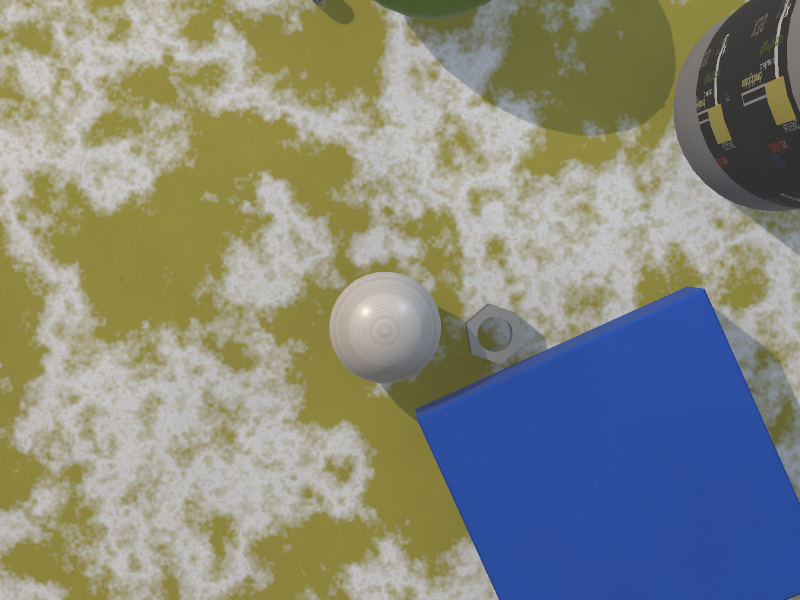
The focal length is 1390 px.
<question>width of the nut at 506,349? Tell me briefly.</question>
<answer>The nut at 506,349: about 2.3 centimetres.</answer>
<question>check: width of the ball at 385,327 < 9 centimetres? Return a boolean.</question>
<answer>True</answer>
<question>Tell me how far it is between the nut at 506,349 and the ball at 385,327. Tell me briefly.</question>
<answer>Straight line: 5.4 centimetres.</answer>
